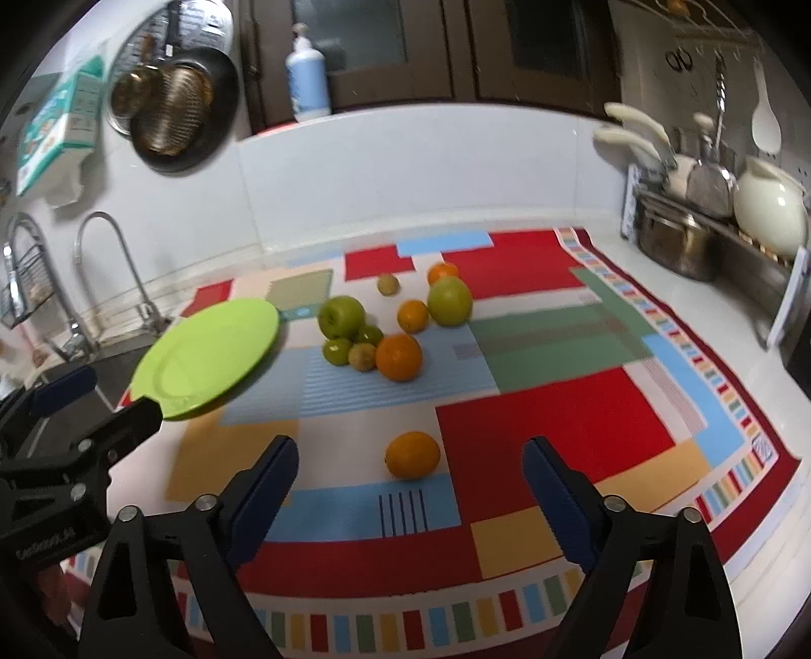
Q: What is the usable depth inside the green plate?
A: About 1.4 cm.
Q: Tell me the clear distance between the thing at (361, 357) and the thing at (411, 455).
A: About 9.5 cm.
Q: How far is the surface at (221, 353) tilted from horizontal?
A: About 1°.
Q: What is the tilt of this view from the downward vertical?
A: About 55°.
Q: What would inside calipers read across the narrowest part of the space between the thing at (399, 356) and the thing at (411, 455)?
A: About 6.8 cm.
